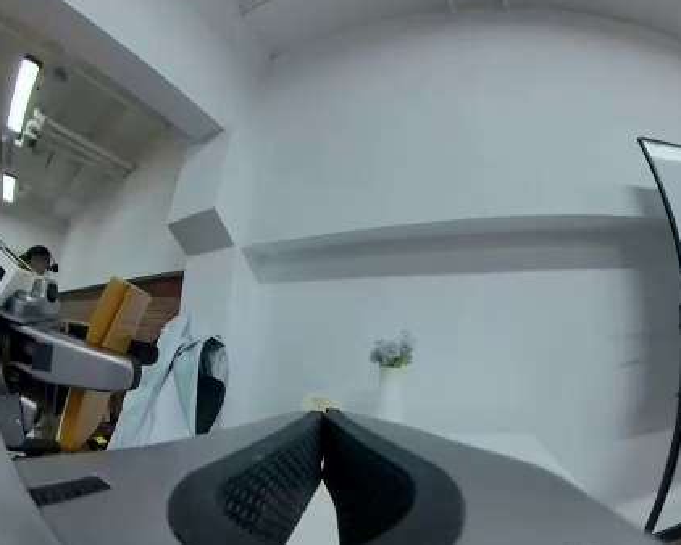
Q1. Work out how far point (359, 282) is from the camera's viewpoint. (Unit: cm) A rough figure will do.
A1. Its depth is about 104 centimetres.

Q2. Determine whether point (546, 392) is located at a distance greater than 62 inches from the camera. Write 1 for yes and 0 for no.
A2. 0

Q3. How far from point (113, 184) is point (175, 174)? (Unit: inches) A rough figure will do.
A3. 65 inches

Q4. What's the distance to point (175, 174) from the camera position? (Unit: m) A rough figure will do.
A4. Maybe 1.62 metres.

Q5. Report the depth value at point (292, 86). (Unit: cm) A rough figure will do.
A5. About 132 centimetres.

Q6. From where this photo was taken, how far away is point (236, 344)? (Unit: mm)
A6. Close to 1032 millimetres.

